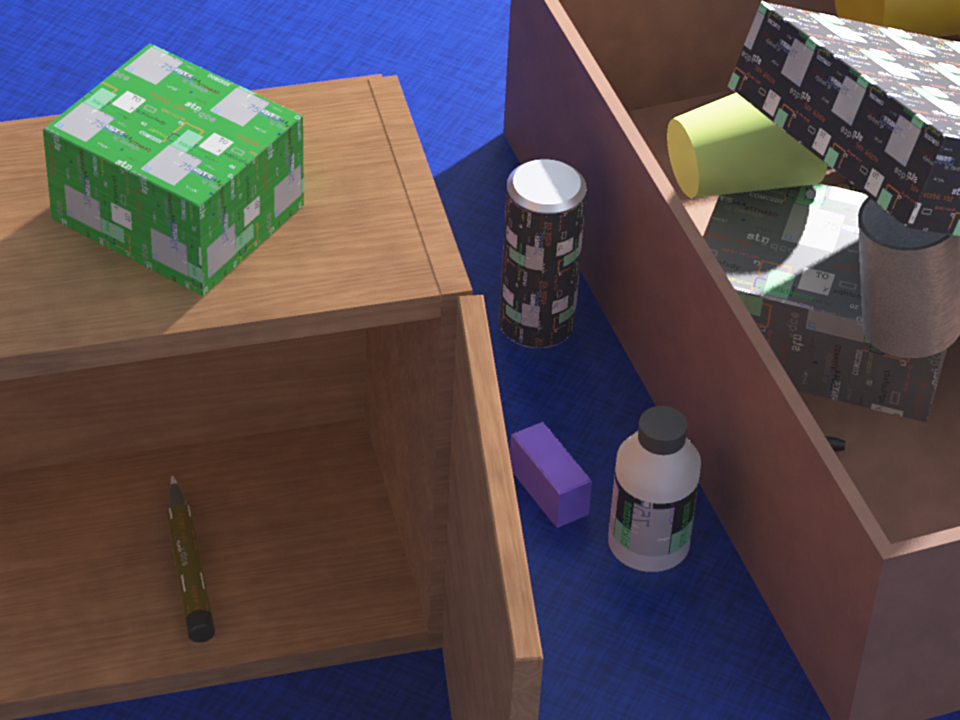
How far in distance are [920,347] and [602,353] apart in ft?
0.771

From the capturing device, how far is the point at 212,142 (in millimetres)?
1471

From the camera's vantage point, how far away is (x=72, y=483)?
1.771 metres

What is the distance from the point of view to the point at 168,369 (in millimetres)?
1746

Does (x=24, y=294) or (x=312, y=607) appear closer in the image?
(x=24, y=294)

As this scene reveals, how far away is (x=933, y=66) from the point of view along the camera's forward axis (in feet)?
5.826

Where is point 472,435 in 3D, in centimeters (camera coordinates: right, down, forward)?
(-0.4, 4.0, 145.2)

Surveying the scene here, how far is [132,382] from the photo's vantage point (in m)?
1.746

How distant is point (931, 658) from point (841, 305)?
0.285m

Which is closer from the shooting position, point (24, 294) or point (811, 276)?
point (24, 294)

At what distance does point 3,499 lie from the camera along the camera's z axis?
1759 mm

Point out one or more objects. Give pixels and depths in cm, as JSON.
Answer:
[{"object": "box", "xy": [175, 168], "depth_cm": 145.5}, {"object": "cup", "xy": [736, 151], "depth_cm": 185.0}]

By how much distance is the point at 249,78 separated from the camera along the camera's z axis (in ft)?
6.872

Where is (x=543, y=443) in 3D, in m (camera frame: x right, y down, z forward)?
(0.041, 0.055, 1.787)

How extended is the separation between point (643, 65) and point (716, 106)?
195 millimetres

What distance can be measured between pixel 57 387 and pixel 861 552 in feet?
1.708

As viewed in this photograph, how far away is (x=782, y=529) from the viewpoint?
1688 mm

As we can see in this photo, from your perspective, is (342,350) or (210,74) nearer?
(210,74)
